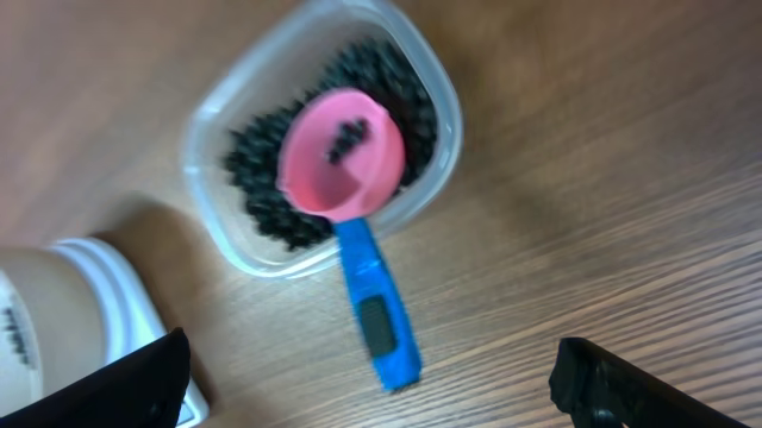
Is the gripper currently to the right of the pink scoop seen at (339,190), so that it must move left? Answer yes or no.
Yes.

the depth at the pink scoop in mm?
Looking through the camera, the pink scoop is about 243 mm away.

what in-plane offset gets the end effector aligned with the bowl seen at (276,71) in the wrist cam view
Report lengths in mm.
Getting the TCP in line with the bowl takes 58 mm left and 53 mm up.

how far is the bowl in front of gripper along the direction its pointing
Report lengths in mm.
In the gripper's forward direction, the gap from the tips to the bowl measures 162 mm.

